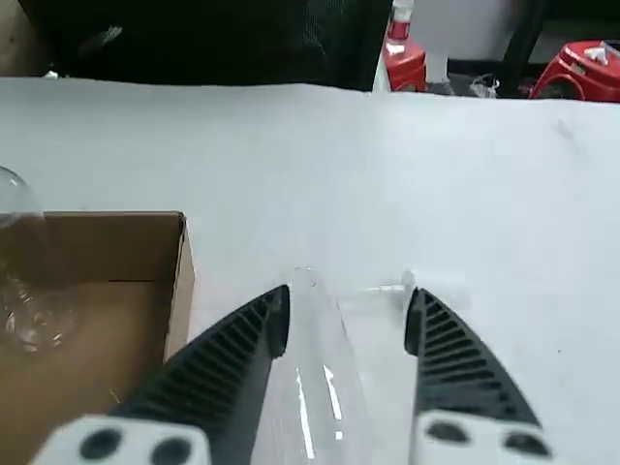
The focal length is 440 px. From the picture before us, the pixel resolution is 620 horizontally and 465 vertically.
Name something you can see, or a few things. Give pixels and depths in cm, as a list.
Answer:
- bare bottle (315, 359): 24.2 cm

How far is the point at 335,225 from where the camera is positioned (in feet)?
1.049

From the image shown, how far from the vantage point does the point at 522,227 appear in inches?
13.19

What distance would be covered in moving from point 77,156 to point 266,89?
196mm

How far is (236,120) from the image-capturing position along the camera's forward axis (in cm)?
41.0

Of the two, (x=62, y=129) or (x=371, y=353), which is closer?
(x=371, y=353)

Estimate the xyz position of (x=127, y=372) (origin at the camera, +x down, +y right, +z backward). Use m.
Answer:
(0.072, -0.099, -0.227)

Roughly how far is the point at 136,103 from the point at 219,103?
77 mm

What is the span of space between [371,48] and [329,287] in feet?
1.218

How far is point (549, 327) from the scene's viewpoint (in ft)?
0.888

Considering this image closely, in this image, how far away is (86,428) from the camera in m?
0.065

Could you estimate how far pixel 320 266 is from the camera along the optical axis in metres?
0.290

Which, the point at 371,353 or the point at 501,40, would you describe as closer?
the point at 371,353

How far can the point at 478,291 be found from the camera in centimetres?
28.7

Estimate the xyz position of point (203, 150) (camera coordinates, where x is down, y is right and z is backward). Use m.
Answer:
(-0.070, -0.098, -0.372)

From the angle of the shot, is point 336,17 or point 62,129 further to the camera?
point 336,17

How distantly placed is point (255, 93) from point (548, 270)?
31.6 centimetres

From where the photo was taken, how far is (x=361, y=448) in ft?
0.695
